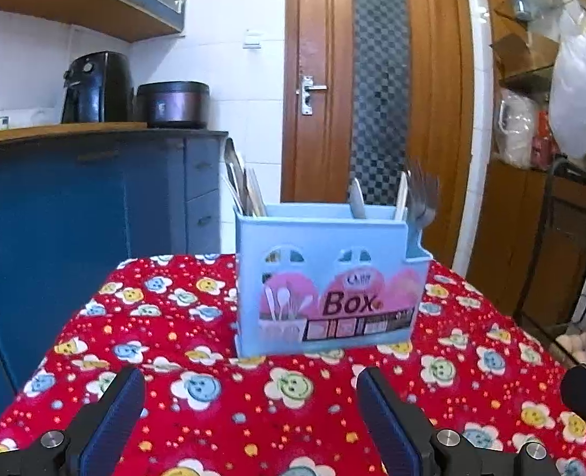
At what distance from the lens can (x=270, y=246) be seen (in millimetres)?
263

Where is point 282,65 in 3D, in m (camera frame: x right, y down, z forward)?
(-0.026, -0.790, 1.361)

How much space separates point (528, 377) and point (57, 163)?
2.639 ft

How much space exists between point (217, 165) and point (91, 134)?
87.6cm

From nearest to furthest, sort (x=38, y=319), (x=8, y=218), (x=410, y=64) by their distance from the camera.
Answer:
(x=8, y=218)
(x=38, y=319)
(x=410, y=64)

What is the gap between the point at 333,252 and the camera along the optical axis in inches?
10.68

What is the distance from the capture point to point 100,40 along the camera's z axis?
112.8cm

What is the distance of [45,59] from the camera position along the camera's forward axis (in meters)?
0.84

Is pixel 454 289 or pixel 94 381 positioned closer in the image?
pixel 94 381

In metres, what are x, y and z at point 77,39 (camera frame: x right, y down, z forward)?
(-0.848, -0.881, 0.984)

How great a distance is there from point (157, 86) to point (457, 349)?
4.243ft

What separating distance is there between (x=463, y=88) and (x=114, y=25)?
1.56 metres

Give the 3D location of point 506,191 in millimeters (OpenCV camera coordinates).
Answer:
(826, -203, 1080)

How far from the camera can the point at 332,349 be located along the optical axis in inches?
11.93

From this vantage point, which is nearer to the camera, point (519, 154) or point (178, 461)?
point (178, 461)

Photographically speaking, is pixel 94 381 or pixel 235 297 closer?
pixel 94 381

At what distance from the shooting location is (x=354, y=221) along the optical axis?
0.27 m

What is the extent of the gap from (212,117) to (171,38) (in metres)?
0.50

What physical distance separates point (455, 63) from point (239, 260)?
59.92 inches

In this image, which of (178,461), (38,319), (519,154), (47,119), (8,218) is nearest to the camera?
(178,461)

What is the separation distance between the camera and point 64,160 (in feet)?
1.75

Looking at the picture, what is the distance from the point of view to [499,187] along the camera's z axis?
113.7cm

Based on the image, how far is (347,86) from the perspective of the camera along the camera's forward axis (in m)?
1.34
